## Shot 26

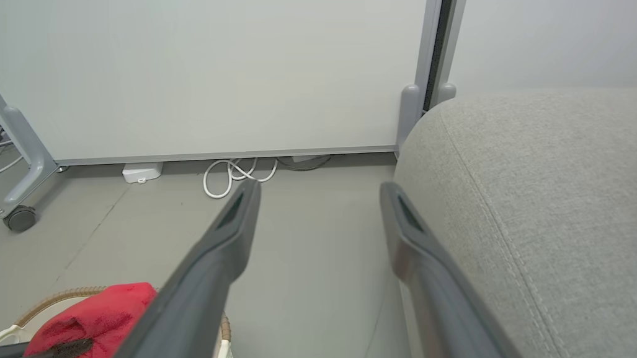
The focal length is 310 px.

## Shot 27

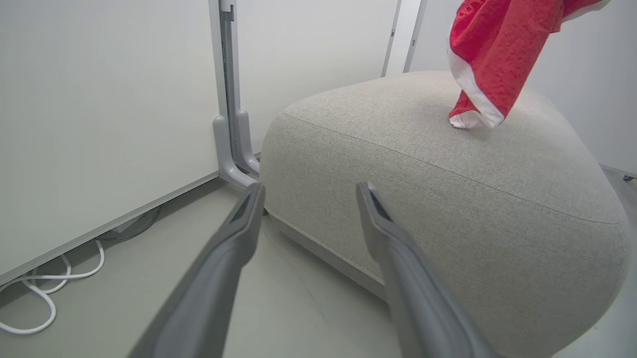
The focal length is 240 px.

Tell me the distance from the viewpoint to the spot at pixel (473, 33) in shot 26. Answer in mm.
591 millimeters.
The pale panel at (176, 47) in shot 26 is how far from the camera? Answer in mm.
613 millimeters.
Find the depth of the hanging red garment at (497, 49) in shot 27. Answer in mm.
301 millimeters.
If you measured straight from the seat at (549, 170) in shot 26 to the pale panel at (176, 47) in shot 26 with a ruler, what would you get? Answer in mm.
663 millimeters.
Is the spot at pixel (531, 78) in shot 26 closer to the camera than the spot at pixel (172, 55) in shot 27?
No.
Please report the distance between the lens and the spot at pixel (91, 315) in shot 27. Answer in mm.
418 millimeters.
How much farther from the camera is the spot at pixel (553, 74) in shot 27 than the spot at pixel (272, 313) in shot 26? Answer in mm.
490 millimeters.
